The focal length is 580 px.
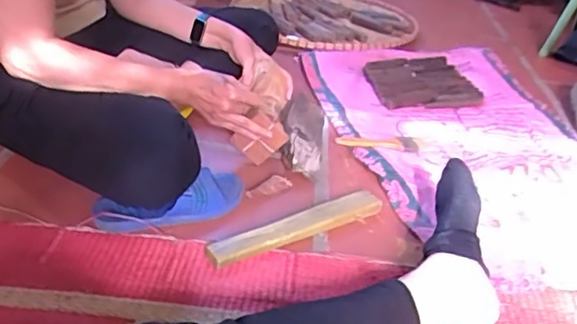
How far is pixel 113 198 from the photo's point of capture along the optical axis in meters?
0.770

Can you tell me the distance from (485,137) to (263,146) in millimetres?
427

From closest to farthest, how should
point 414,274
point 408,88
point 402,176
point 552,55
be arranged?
point 414,274, point 402,176, point 408,88, point 552,55

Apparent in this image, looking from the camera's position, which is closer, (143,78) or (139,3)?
(143,78)

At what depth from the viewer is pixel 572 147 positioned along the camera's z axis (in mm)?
1098

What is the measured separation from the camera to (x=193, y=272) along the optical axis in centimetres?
71.6

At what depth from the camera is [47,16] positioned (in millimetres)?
761

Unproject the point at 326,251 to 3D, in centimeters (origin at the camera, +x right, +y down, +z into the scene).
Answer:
(5.1, 12.2, 78.9)

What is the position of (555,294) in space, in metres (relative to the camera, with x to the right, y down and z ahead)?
(0.338, 0.169, 0.751)

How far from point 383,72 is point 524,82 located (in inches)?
13.24

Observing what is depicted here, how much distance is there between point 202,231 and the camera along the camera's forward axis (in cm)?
78.4

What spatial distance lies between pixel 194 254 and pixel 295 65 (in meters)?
0.665

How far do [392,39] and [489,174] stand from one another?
62.7 cm

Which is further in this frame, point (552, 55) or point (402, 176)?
point (552, 55)

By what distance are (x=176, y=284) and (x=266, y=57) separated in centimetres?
48.9

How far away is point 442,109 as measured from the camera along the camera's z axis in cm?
118.1

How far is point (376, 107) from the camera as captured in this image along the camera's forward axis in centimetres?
116.5

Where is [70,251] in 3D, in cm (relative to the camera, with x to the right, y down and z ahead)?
(-27.9, 11.4, 71.8)

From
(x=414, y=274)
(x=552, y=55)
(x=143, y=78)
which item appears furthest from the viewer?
(x=552, y=55)

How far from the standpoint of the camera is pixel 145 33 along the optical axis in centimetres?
107.4

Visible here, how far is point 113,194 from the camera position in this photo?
773 mm

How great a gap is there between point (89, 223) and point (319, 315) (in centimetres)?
35.6
